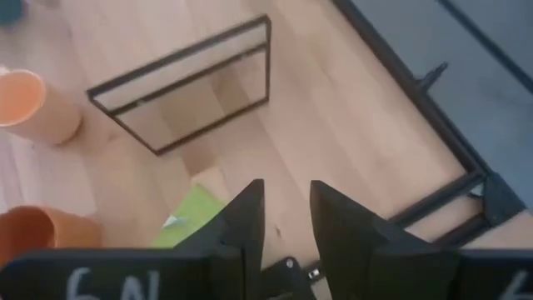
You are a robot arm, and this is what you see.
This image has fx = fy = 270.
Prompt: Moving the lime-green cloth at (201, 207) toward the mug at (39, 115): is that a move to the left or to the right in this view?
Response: Left

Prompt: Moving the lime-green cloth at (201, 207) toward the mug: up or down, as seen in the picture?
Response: Up

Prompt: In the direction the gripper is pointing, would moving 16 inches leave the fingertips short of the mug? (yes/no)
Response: No

